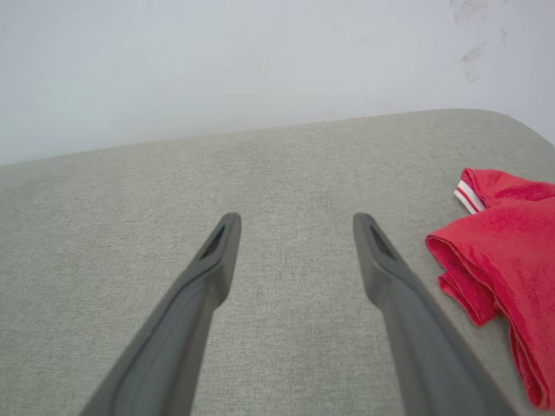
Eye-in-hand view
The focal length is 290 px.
Tell which is farther away: the spot at (x=162, y=145) or the spot at (x=393, y=305). -> the spot at (x=162, y=145)
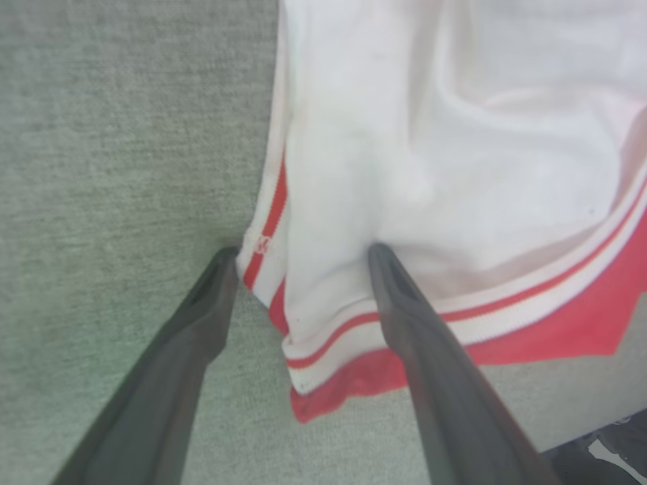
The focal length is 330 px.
Tell which is farther away: the spot at (x=153, y=104) or the spot at (x=422, y=174). -> the spot at (x=422, y=174)
